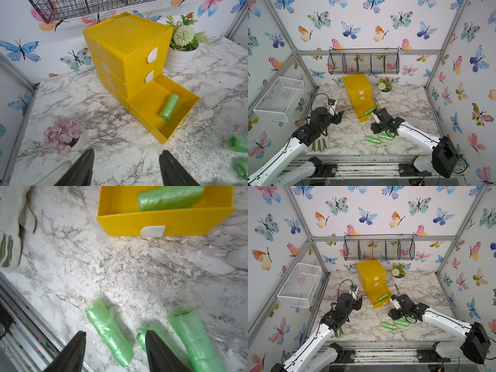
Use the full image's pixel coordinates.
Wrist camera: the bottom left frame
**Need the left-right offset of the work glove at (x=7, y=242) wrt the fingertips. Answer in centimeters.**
The horizontal offset in the image from the tool tip to the work glove at (x=7, y=242) is 31.7 cm left.

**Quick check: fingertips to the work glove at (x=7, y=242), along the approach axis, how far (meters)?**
The work glove at (x=7, y=242) lies ahead of the gripper tips, along the gripper axis, by 0.255 m.

